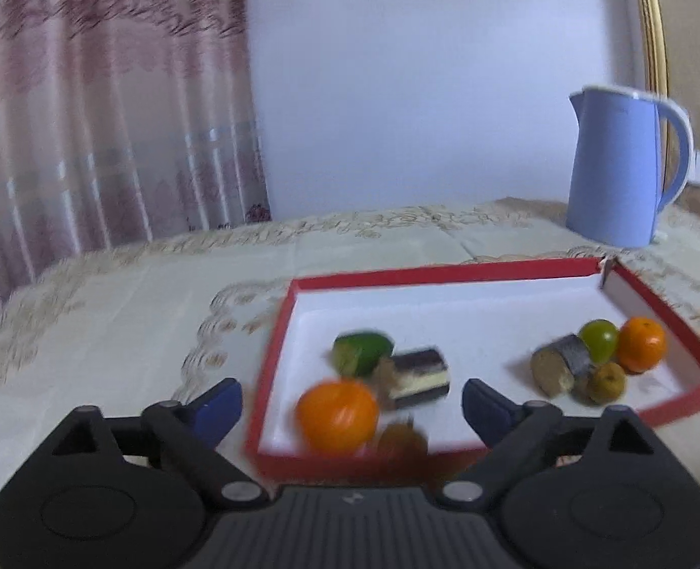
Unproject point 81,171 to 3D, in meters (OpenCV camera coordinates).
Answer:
(-0.615, -0.263, 0.678)

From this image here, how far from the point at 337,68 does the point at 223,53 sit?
387 mm

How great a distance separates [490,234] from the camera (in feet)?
1.618

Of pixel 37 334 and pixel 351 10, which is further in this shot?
pixel 351 10

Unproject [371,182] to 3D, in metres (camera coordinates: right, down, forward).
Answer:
(0.065, -0.322, 1.160)

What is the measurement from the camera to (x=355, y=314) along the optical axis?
0.322 meters

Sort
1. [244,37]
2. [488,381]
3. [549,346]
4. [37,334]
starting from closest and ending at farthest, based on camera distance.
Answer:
[549,346], [488,381], [37,334], [244,37]

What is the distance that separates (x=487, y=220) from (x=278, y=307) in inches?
14.45

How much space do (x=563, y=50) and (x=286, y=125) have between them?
897 mm

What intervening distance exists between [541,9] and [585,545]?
1183mm

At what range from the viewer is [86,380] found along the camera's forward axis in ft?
0.843

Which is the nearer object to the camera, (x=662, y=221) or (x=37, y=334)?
(x=37, y=334)

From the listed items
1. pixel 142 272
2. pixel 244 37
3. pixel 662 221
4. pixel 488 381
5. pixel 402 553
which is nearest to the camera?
pixel 402 553

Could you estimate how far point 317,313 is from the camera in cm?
32.8

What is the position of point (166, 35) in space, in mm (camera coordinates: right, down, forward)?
(-514, -700, 798)

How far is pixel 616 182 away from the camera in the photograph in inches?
16.37

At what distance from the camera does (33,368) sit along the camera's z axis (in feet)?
0.880

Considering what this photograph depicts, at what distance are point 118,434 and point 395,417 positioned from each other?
0.167 metres

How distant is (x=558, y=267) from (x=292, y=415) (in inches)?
10.71

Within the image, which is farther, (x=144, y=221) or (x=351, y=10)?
(x=351, y=10)

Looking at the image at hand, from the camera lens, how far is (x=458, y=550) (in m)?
0.044

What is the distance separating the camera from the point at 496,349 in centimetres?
26.5

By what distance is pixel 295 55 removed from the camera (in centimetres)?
104.1
